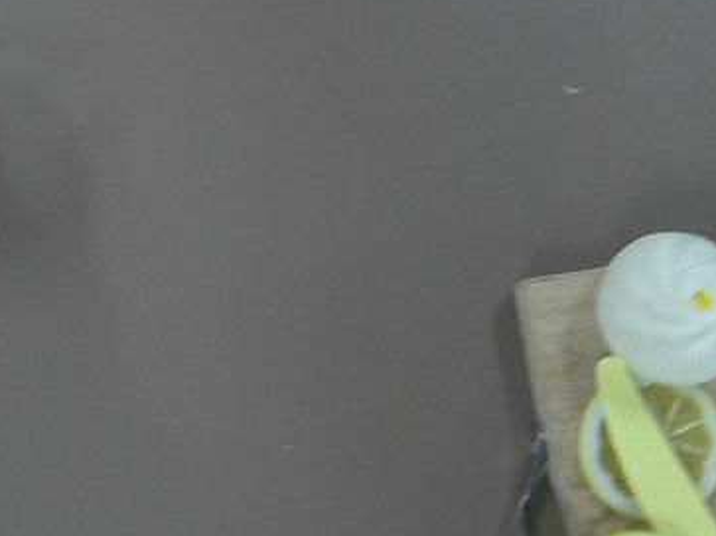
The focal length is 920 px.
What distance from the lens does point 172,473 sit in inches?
15.40

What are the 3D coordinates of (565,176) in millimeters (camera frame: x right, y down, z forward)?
(92, -41, 420)

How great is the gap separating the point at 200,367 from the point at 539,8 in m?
0.23

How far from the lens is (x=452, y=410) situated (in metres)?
0.40

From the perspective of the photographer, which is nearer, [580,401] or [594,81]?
[580,401]

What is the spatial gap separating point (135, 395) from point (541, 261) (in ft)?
0.61

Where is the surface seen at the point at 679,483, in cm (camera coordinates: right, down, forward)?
(12.4, 8.3, 37.9)

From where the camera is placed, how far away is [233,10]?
42.2 cm

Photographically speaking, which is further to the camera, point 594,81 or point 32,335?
point 594,81

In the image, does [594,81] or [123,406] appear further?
[594,81]

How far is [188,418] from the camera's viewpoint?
1.295ft

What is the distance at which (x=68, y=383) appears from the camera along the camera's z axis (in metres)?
0.39

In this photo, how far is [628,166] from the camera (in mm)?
423

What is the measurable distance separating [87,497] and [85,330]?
0.07 meters

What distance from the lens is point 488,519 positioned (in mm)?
398

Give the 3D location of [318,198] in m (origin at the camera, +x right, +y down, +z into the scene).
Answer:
(-0.018, -0.031, 0.412)

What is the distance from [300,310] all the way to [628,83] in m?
0.18

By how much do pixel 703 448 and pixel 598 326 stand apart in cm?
6.3

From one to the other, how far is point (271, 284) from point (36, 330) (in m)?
0.10

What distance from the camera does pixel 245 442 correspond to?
395 mm

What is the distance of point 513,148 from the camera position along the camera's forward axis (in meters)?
0.42
